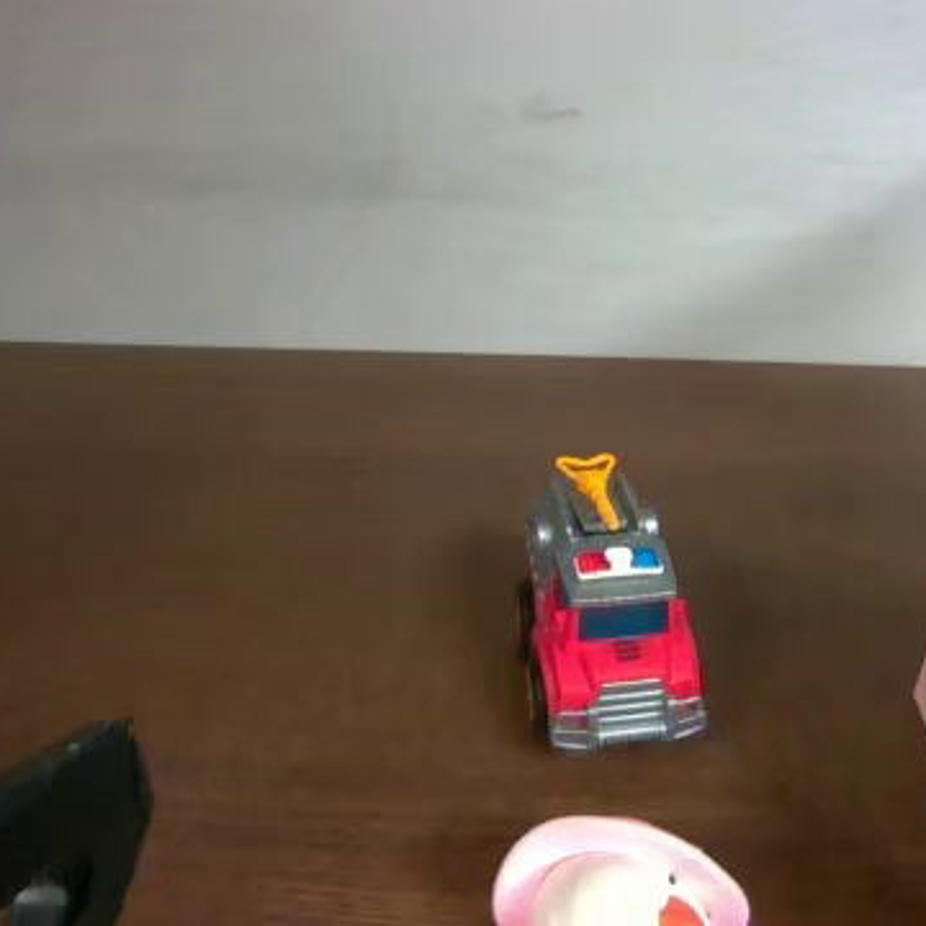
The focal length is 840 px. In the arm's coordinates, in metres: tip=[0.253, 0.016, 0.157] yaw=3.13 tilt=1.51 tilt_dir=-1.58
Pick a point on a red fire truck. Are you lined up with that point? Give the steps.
Red fire truck: pixel (605, 639)
Spot straight below the gripper: below the picture
Gap right in the picture ≈ 0.022 m
Gap up in the picture ≈ 0.161 m
Picture right, in the arm's axes = (cos(yaw), sin(yaw)) = (cos(3.13), sin(3.13)) = (-1.000, 0.012)
Picture up, in the arm's axes = (-sin(yaw), cos(yaw)) = (-0.012, -1.000)
Move = gap right * picture right + gap up * picture up = 0.022 * (-1.000, 0.012) + 0.161 * (-0.012, -1.000) = (-0.024, -0.161) m
Target = tip + move = (0.253, 0.016) + (-0.024, -0.161) = (0.229, -0.145) m
Distance to move = sqrt((-0.024)^2 + (-0.161)^2) = 0.163 m
Lined up (within 0.02 m)? 0.163 >= 0.02, so no
